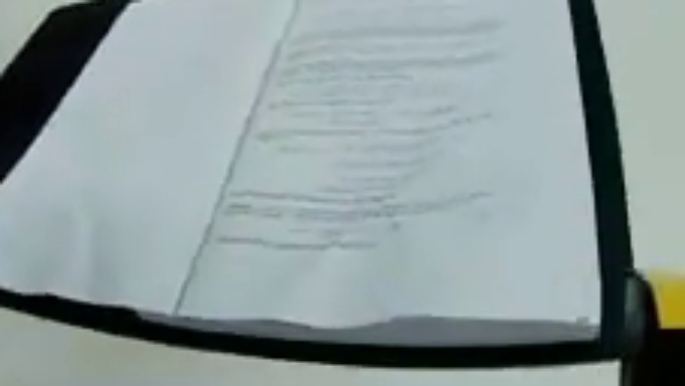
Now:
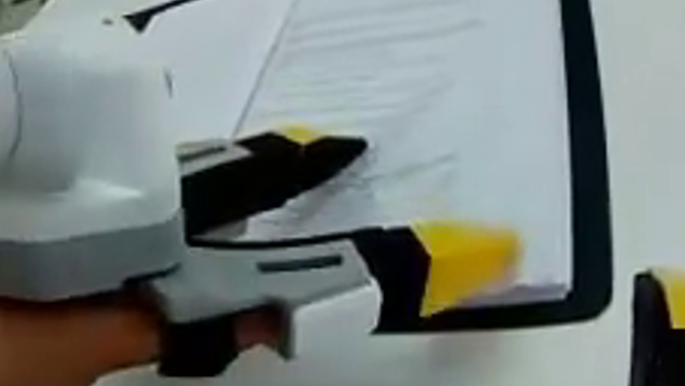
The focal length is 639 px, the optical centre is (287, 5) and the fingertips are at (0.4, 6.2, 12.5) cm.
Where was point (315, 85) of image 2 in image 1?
[324, 105]
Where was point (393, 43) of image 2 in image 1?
[406, 69]
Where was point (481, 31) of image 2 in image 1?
[497, 66]
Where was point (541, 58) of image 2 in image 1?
[560, 100]
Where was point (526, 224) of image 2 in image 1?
[554, 265]
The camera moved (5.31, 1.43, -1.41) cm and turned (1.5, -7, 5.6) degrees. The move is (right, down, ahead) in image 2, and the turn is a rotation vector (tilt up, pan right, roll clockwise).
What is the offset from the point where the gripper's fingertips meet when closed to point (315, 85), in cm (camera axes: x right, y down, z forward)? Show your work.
In image 1: (324, 105)
Lens distortion: small
Without the rotation = (324, 105) rotated by (-1.5, 7, -5.6) degrees = (414, 116)
Disparity in x = 414 - 315 = 99 px
Pixels from centre = 414 - 287 = 127 px
Depth = (focal length * move right - pixels from centre * move ahead) / disparity = (639 * 5.31 - 127 * (-1.41)) / 99 = (3393.09 - (-179.07)) / 99 = 3572.16 / 99 = 36.1 cm
Right of the camera = (x - centre x) * depth / focal length = (315 - 287) * 36.1 / 639 = 1.6 cm
Down from the camera = (y - centre y) * depth / focal length = (85 - 5) * 36.1 / 639 = 4.5 cm
From the fingertips = (right, down, depth) - fingertips = (1.6, 4.5, 36.1) - (0.4, 6.2, 12.5) = (1.2, -1.7, 23.6) cm
Would the fingertips close on that exact spot? no
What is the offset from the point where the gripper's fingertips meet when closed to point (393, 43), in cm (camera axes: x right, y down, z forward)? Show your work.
In image 1: (406, 69)
Lens distortion: small
Without the rotation = (406, 69) rotated by (-1.5, 7, -5.6) degrees = (496, 72)
Disparity in x = 496 - 393 = 103 px
Pixels from centre = 496 - 287 = 209 px
Depth = (focal length * move right - pixels from centre * move ahead) / disparity = (639 * 5.31 - 209 * (-1.41)) / 103 = (3393.09 - (-294.69)) / 103 = 3687.78 / 103 = 35.8 cm
Right of the camera = (x - centre x) * depth / focal length = (393 - 287) * 35.8 / 639 = 5.9 cm
Down from the camera = (y - centre y) * depth / focal length = (43 - 5) * 35.8 / 639 = 2.1 cm
From the fingertips = (right, down, depth) - fingertips = (5.9, 2.1, 35.8) - (0.4, 6.2, 12.5) = (5.5, -4.1, 23.3) cm
Would the fingertips close on that exact spot? no
